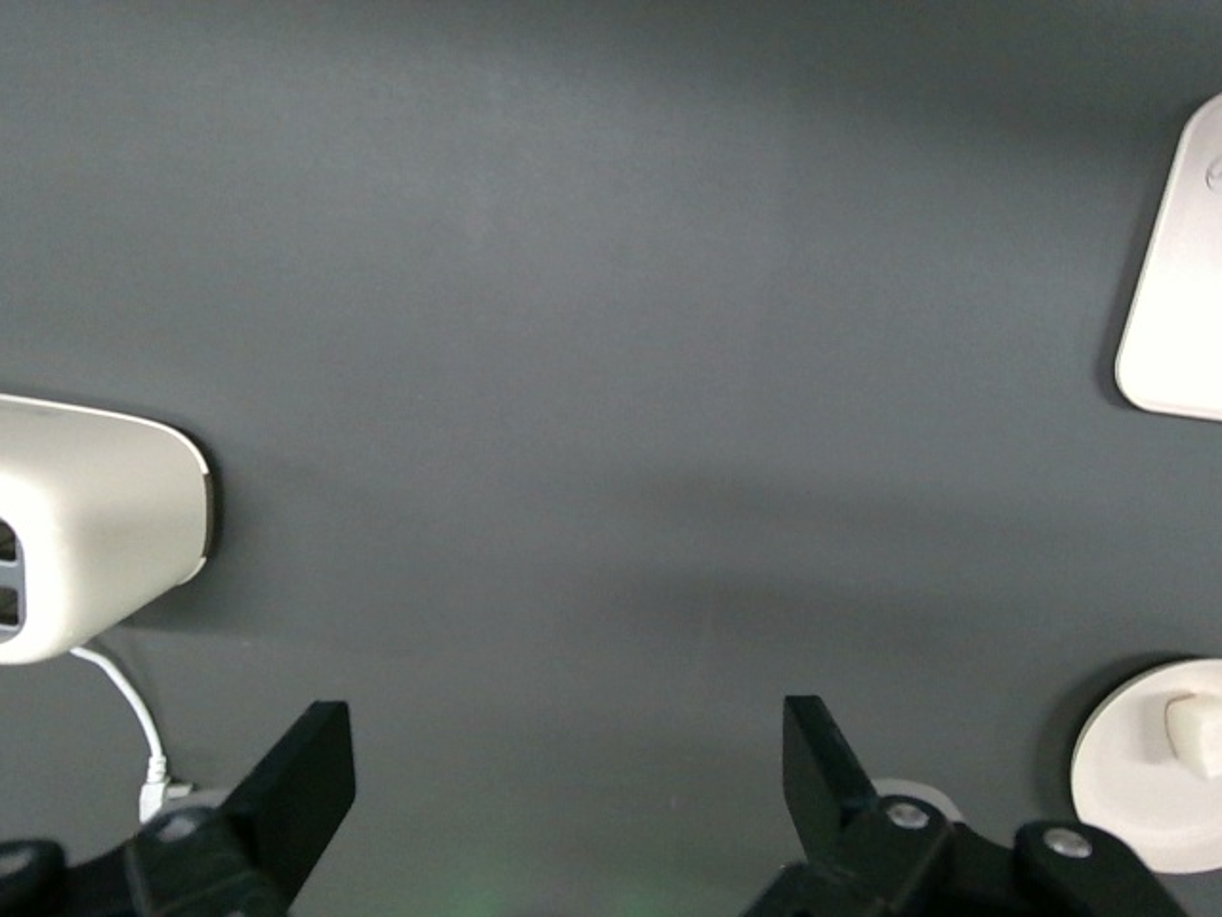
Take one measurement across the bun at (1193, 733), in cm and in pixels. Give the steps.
Physical size ≈ 6.2 cm
Endpoints: (1193, 694), (1193, 772)
Size in pixels = 772 - 694 = 78 px
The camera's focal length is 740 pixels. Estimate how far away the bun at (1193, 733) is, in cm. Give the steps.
Depth = focal length · physical size / size in pixels = 740 · 6.2 / 78 = 58.8 cm
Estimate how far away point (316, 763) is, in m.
0.134
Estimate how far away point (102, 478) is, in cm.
46.6
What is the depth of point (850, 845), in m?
0.101
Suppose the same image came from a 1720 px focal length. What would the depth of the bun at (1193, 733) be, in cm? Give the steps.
Depth = focal length · physical size / size in pixels = 1720 · 6.2 / 78 = 136.7 cm
